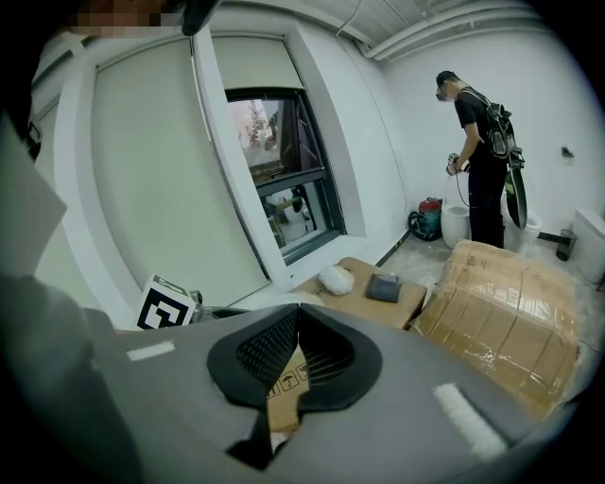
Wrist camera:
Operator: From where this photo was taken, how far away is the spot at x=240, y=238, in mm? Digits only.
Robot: 866
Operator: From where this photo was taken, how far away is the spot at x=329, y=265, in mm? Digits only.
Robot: 1024
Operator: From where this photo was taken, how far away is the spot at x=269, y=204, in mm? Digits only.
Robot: 1263
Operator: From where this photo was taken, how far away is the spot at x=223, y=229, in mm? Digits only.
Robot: 805
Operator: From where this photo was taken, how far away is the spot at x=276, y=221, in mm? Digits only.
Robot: 1338
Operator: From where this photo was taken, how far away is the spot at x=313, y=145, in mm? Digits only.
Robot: 1139
